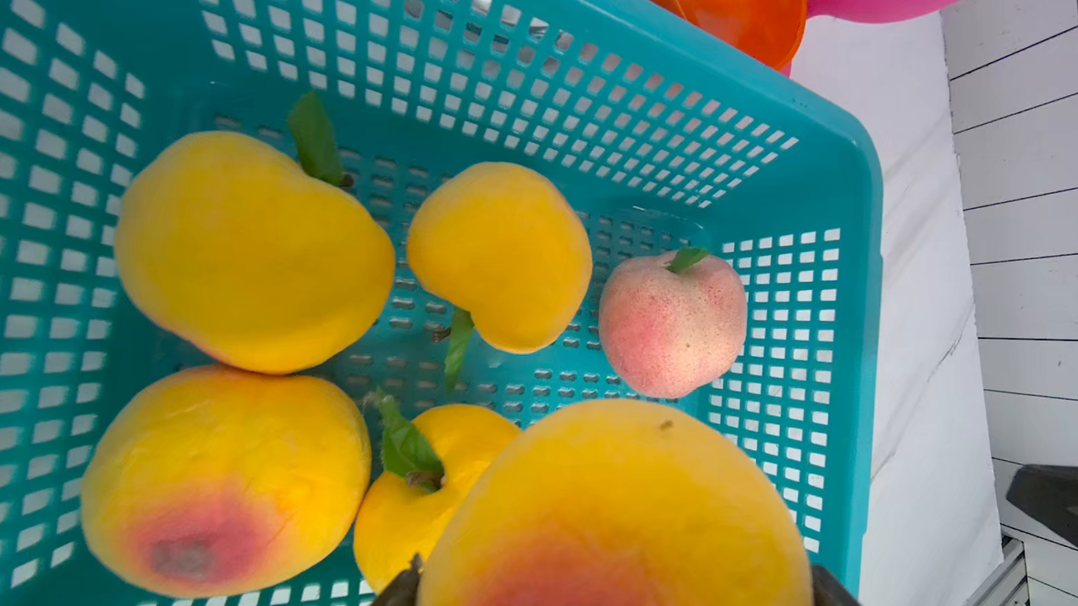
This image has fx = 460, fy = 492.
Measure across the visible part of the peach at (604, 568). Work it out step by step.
True size ≈ 6.2 cm
Edge pixels: (425, 568), (808, 568)
Size in the image = 808 − 425 = 383 px
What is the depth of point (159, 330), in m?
0.184
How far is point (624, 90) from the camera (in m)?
0.202
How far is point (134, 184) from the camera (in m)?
0.145
